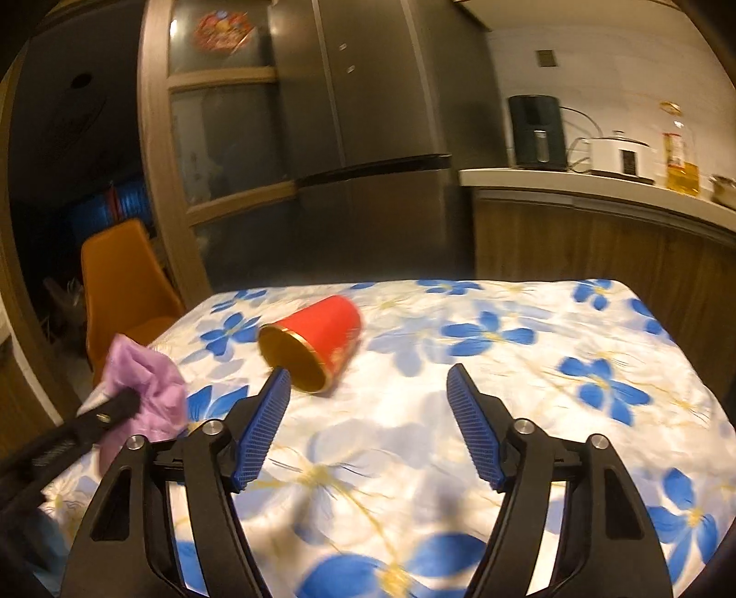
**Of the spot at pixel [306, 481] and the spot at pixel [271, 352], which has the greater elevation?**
spot at pixel [271, 352]

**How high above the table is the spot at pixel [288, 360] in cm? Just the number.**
2.0

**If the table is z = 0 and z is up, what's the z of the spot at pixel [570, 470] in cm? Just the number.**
8.6

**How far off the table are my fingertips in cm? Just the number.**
7.8

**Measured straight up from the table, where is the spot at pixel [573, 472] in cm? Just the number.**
8.5

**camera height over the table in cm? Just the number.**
16.5

